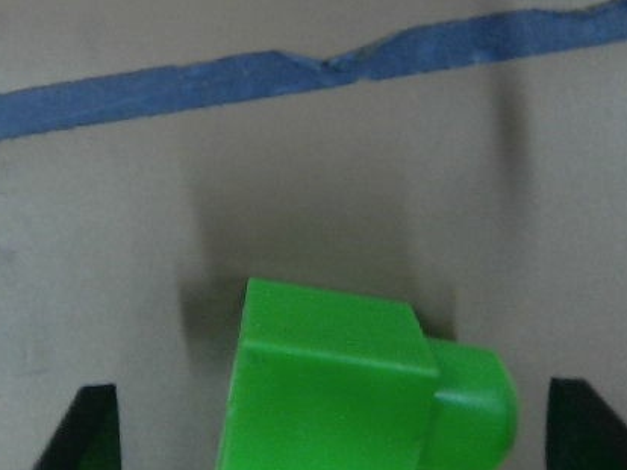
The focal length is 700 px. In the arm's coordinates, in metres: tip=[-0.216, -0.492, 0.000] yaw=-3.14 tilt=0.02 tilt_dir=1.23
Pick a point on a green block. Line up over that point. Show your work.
Green block: pixel (356, 413)
Going straight down, the gripper lands at: (329, 397)
Gap right in the image ≈ 0.004 m
Gap up in the image ≈ 0.010 m (measured parallel to the ground, though from here the point appears below the landing spot)
Image right, in the arm's axes = (cos(yaw), sin(yaw)) = (cos(-3.14), sin(-3.14)) = (-1.000, -0.002)
Image up, in the arm's axes = (-sin(yaw), cos(yaw)) = (0.002, -1.000)
Move = gap right × image right + gap up × image up = 0.004 × (-1.000, -0.002) + 0.010 × (0.002, -1.000) = (-0.004, -0.010) m
New position = tip + move = (-0.216, -0.492) + (-0.004, -0.010) = (-0.220, -0.502) m
Distance to move = √((-0.004)² + (-0.010)²) = 0.011 m
Already lined up (within 0.02 m)? 0.011 < 0.02, so yes
